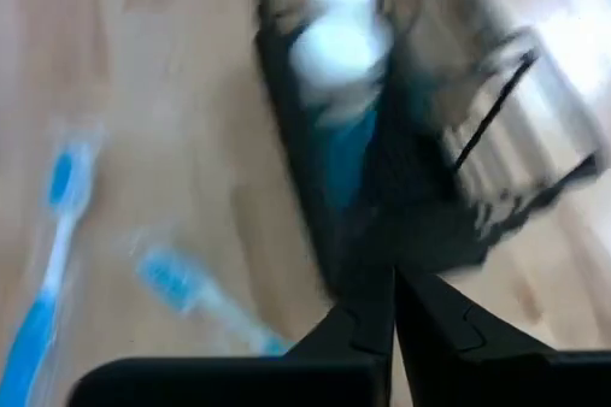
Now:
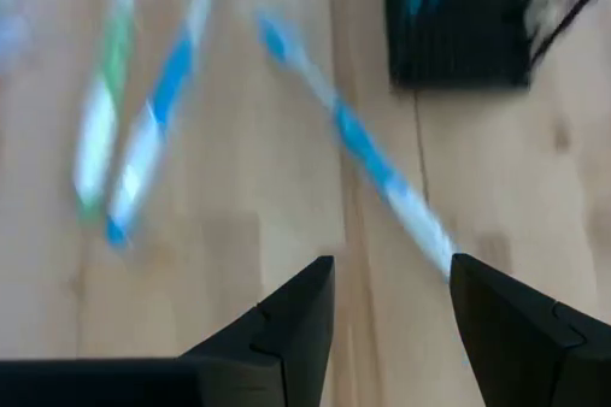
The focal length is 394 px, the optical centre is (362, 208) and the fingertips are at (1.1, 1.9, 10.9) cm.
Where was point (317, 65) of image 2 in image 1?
[232, 299]
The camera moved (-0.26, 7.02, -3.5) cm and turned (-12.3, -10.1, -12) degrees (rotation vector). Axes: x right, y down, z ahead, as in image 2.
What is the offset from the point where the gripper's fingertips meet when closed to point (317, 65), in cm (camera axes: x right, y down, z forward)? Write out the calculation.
Same point in image 1: (232, 299)
Lens distortion: small
Corrected for the turn = (232, 299) rotated by (12.3, 10.1, 12) degrees = (301, 191)
Parallax in y = 191 - 65 = 126 px
Pixels from centre = 191 - 208 = -17 px
Depth = (focal length * move down - pixels from centre * move ahead) / parallax = (394 * 7.02 - (-17) * (-3.5)) / 126 = (2765.88 - 59.5) / 126 = 2706.38 / 126 = 21.5 cm
Right of the camera = (x - centre x) * depth / focal length = (317 - 362) * 21.5 / 394 = -2.5 cm
Down from the camera = (y - centre y) * depth / focal length = (65 - 208) * 21.5 / 394 = -7.8 cm
From the fingertips = (right, down, depth) - fingertips = (-2.5, -7.8, 21.5) - (1.1, 1.9, 10.9) = (-3.6, -9.7, 10.6) cm
Between the fingers? no
